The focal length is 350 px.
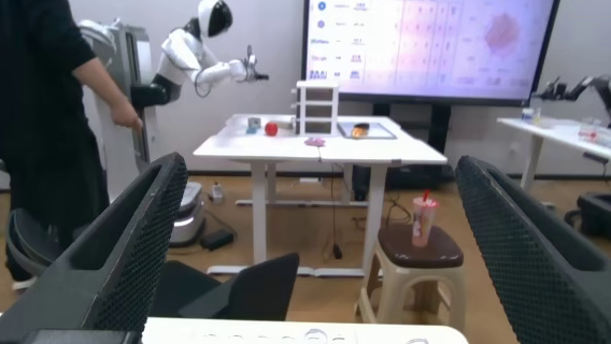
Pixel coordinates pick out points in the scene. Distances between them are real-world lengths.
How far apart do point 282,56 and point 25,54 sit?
2.08m

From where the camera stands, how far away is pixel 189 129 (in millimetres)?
3222

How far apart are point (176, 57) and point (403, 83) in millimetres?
1800

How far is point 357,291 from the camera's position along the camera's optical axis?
1800 millimetres

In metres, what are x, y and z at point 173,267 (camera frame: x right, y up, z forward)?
(-0.481, -0.347, 1.247)

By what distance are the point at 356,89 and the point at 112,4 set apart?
2.11 m

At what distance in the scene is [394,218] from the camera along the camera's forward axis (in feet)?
8.64

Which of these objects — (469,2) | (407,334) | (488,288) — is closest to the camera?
(407,334)

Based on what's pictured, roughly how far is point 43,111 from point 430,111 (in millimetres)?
2753

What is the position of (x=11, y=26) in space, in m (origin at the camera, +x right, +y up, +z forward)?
(-0.937, 0.464, 1.084)

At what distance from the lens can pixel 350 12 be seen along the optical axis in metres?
2.63

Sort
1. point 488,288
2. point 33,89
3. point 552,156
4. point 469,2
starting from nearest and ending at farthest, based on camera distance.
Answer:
point 33,89, point 488,288, point 469,2, point 552,156

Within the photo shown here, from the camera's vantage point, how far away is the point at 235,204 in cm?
279.9

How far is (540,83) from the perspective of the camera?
3048 millimetres

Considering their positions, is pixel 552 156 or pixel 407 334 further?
pixel 552 156

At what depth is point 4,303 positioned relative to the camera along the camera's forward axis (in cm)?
161.8

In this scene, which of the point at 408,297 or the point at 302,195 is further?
the point at 302,195

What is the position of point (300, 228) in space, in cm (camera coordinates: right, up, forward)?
(-3.6, -39.8, 245.1)

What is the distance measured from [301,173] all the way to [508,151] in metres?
1.98

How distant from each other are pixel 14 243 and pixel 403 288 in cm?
115.5

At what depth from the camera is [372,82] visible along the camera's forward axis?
110.55 inches

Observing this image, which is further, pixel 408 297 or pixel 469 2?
pixel 469 2

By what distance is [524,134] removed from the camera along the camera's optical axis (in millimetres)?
3303
